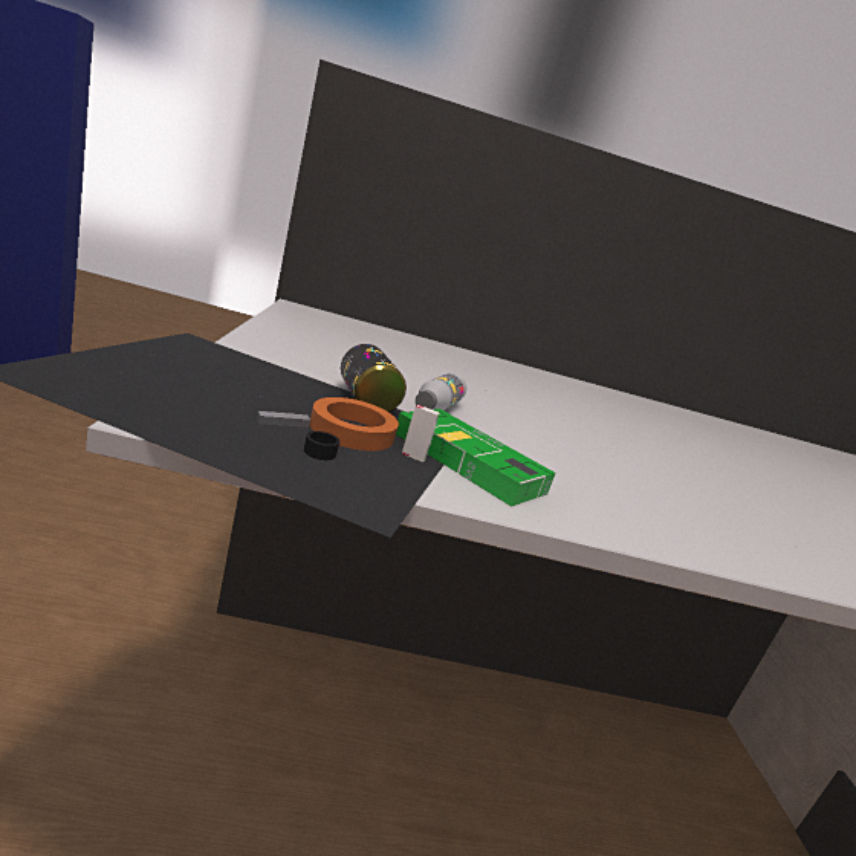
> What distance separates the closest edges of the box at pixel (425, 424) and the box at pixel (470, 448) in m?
0.017 metres
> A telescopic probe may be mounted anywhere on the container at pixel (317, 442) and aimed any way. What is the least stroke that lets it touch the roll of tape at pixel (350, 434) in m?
0.019 metres
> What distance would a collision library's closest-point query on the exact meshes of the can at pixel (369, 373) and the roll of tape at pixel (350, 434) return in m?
0.015 metres
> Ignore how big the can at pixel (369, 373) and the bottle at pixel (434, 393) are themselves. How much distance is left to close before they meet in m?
0.028 metres
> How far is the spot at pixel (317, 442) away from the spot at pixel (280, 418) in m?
0.084 metres
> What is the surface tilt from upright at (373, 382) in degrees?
0 deg
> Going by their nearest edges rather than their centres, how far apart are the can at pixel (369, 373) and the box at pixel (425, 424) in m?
0.113 metres
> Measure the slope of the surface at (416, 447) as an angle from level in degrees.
90 deg
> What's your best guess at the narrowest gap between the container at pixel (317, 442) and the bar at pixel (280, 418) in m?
0.050 metres
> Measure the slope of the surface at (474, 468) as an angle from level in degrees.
89 deg
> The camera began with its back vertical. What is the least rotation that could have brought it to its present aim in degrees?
19 deg
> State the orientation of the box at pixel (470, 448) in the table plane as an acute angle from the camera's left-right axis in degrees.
42 deg
